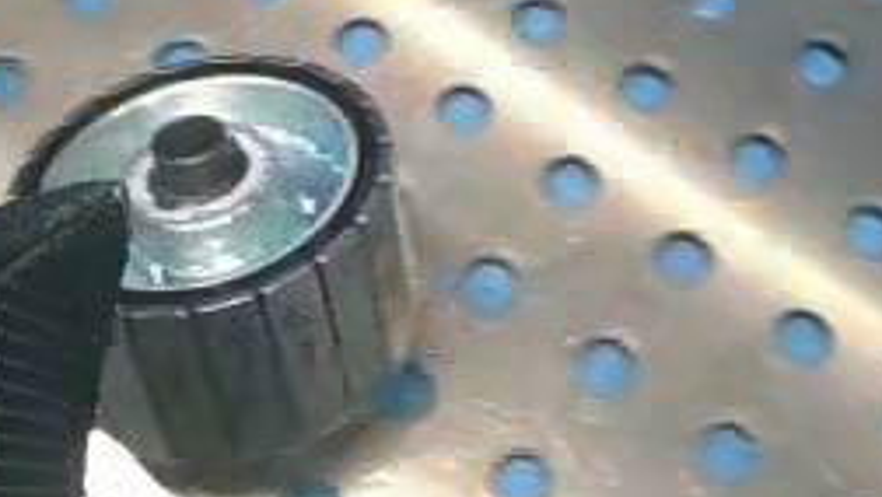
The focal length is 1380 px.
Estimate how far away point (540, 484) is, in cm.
15.8
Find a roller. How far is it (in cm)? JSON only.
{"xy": [229, 243], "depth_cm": 14.0}
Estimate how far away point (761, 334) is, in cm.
16.6
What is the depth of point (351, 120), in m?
0.152
